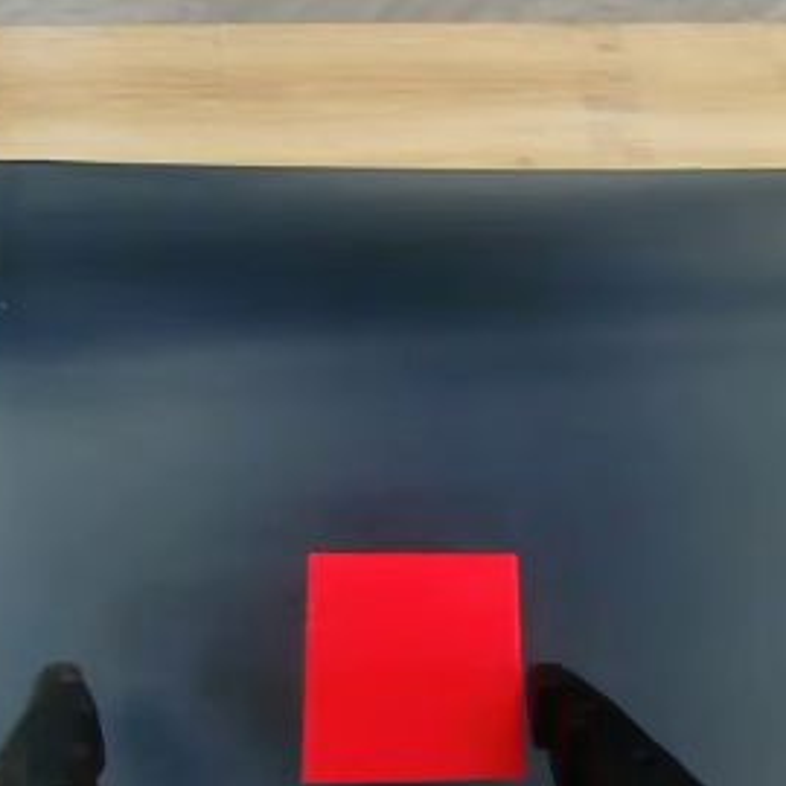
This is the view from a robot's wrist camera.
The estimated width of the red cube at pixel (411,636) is 30 mm.
